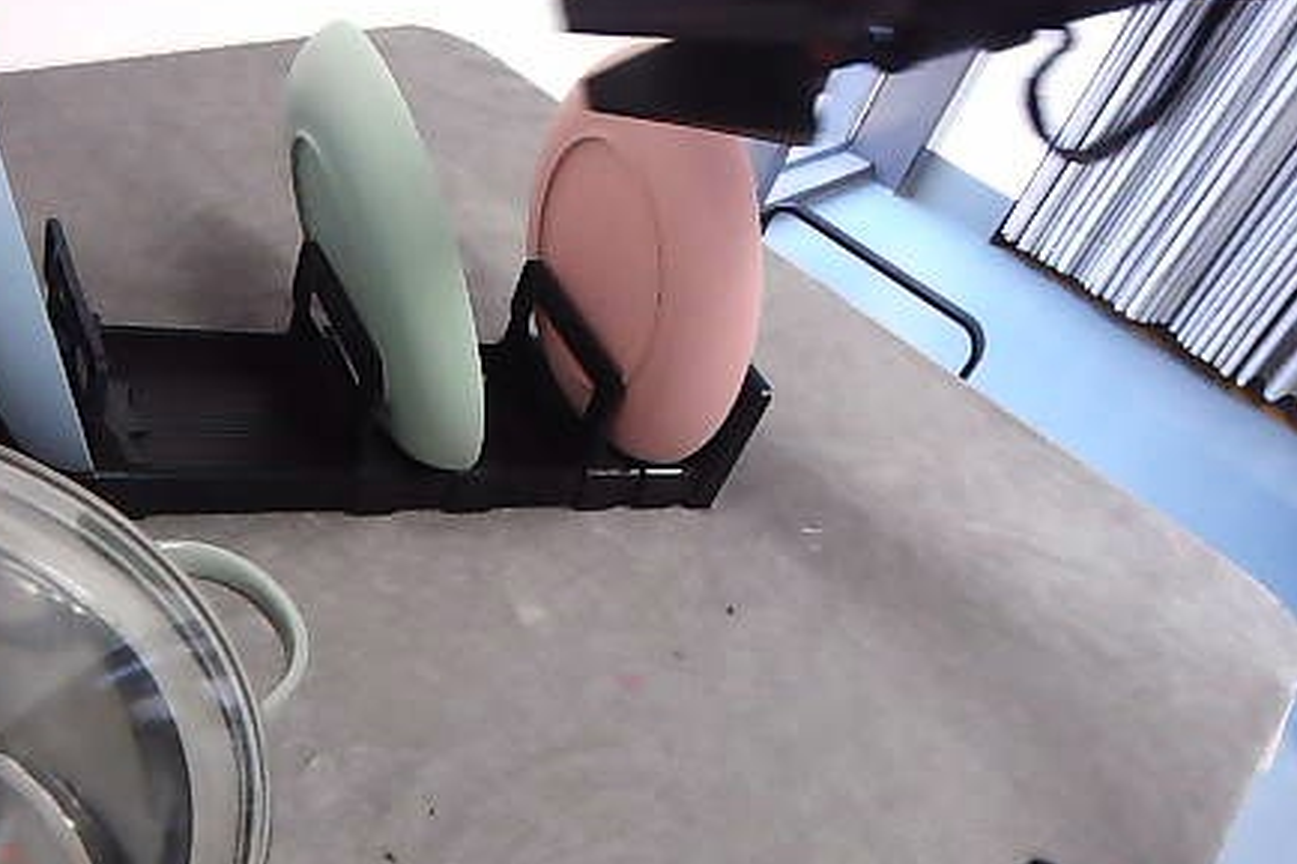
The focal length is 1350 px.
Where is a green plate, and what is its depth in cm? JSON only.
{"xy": [372, 204], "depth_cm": 53.6}
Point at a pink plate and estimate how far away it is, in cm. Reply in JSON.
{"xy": [644, 219], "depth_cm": 61.3}
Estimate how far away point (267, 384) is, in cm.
68.0
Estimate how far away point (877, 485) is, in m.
0.82
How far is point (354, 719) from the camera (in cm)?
54.7
